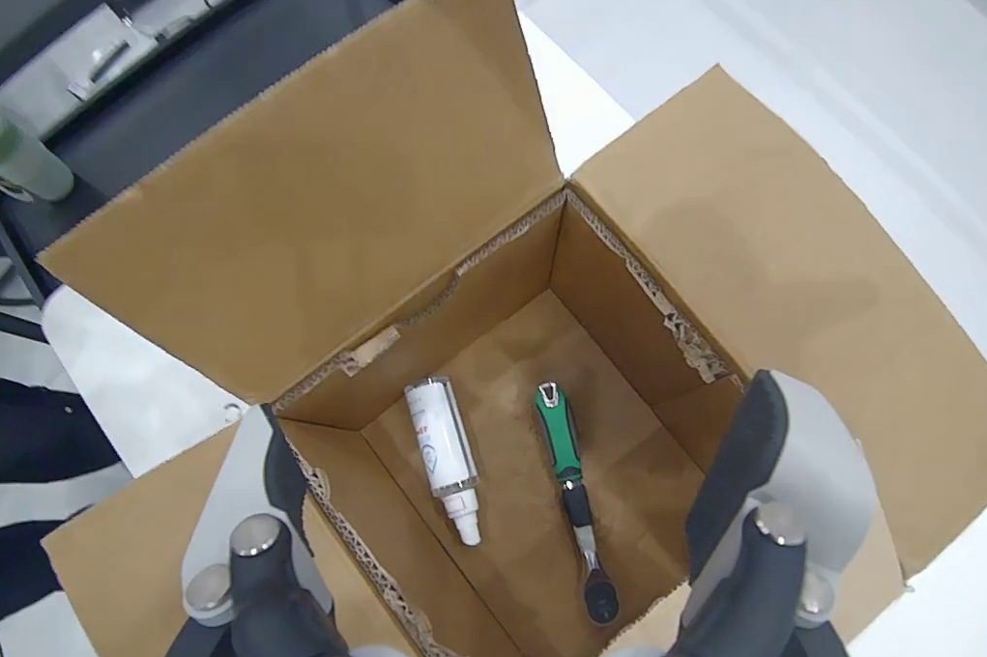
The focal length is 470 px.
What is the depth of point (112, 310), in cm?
19.6
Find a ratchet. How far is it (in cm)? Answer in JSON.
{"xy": [574, 495], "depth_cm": 37.8}
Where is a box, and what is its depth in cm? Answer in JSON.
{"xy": [388, 165], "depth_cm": 22.5}
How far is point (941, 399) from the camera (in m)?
0.265
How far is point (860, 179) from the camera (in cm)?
122.6
